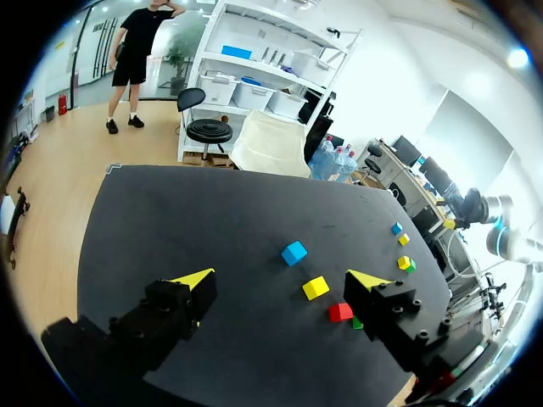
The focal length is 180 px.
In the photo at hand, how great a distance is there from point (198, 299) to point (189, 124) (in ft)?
4.00

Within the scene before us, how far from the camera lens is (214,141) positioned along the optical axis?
992 millimetres

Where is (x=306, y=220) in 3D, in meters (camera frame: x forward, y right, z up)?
(0.424, 0.064, -0.032)

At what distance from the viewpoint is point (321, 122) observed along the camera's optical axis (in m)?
1.77

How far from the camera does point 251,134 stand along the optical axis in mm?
1224

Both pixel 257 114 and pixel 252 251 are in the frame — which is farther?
pixel 257 114

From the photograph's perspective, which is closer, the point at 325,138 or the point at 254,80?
the point at 254,80

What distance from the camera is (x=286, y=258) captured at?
0.32 meters

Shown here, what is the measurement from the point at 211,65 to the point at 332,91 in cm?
132.0

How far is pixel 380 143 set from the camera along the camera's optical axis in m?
2.60

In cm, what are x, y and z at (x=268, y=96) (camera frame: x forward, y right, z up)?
(123.9, -9.1, 89.7)

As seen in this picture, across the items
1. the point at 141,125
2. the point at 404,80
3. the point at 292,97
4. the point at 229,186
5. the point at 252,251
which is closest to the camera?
the point at 252,251

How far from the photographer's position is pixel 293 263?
0.31 m

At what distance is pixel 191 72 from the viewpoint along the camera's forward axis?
2.890 feet

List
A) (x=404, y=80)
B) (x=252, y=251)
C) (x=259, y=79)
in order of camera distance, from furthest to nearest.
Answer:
1. (x=404, y=80)
2. (x=259, y=79)
3. (x=252, y=251)

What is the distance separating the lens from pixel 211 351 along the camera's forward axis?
0.17 metres

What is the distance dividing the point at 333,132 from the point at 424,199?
1.91 m

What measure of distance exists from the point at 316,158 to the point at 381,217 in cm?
165.4

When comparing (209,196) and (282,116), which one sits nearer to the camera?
(209,196)

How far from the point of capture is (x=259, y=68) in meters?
1.04

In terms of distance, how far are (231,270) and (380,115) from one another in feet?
10.32

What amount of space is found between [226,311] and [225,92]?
1.38 meters

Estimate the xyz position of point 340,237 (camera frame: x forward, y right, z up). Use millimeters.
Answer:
(432, 155, -77)
